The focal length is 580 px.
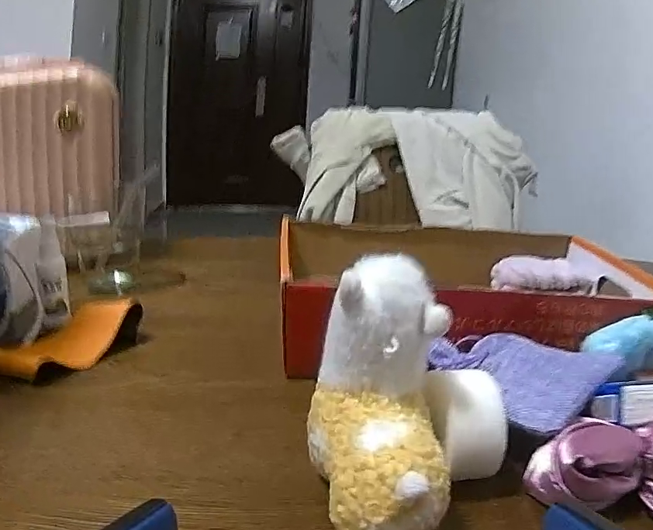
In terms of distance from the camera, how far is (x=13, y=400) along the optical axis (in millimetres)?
356

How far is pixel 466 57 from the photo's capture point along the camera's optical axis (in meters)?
2.960

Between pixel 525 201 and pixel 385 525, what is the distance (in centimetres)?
212.3

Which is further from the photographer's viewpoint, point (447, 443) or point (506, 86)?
point (506, 86)

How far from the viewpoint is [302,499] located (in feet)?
0.910

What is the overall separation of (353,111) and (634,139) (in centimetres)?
77.3

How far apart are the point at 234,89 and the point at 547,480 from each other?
485.8 centimetres

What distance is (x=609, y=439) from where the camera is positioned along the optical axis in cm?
26.4

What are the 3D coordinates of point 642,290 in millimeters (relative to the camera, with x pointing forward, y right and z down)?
(475, 287, 14)

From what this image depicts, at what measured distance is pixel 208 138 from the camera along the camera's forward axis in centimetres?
484.6

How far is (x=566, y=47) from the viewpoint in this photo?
1816 millimetres

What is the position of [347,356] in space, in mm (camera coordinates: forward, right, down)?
(267, 10, 42)

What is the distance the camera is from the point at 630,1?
138.8cm

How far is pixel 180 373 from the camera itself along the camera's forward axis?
1.340 feet

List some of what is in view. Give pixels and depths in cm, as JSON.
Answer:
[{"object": "white foam roll", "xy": [474, 423], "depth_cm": 27.2}, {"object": "purple knit cloth", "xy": [528, 373], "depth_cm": 31.7}]

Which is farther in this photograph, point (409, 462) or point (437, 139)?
point (437, 139)

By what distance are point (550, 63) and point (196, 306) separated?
186.2 centimetres

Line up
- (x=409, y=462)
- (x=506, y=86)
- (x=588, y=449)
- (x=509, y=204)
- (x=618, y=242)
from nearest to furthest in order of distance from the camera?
1. (x=409, y=462)
2. (x=588, y=449)
3. (x=509, y=204)
4. (x=618, y=242)
5. (x=506, y=86)
